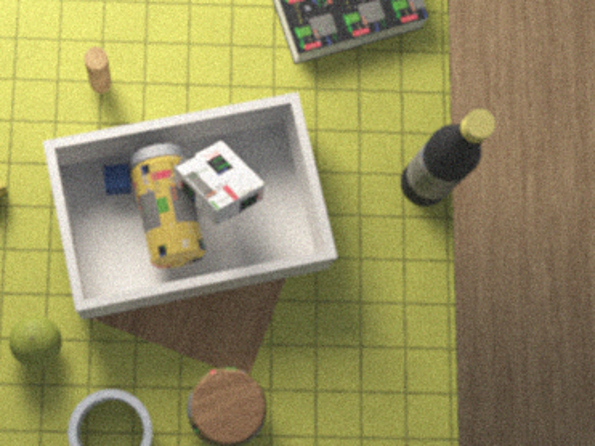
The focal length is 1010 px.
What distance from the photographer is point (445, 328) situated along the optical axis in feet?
4.02

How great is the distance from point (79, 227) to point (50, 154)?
10.3 centimetres

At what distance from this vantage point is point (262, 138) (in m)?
1.25

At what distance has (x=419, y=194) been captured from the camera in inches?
47.89

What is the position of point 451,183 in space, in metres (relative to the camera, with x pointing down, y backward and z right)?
(-0.044, -1.150, 0.171)

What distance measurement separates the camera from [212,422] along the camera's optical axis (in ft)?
3.52

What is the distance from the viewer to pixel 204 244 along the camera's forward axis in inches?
46.05

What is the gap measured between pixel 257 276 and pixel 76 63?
356mm

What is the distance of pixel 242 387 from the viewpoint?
3.556 ft

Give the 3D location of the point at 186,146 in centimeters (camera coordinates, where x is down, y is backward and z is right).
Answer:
(-9.3, -123.3, -13.5)

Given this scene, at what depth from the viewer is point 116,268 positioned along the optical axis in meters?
1.19

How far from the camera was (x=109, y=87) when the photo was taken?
4.062ft

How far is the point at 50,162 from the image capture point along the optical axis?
1.14m

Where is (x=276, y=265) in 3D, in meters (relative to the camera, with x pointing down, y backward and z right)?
(0.048, -1.140, -0.024)
